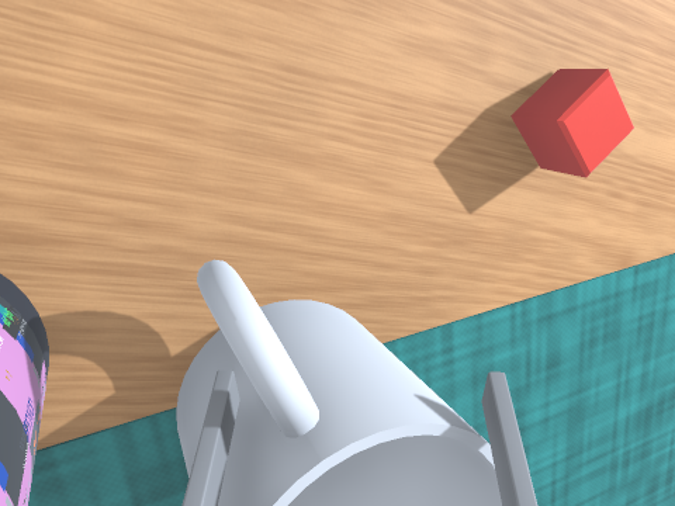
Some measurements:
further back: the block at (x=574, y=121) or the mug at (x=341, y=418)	block
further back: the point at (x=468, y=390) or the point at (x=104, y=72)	point at (x=468, y=390)
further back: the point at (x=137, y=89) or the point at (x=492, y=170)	point at (x=492, y=170)
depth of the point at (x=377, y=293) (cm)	21.2
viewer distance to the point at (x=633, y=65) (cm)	23.0
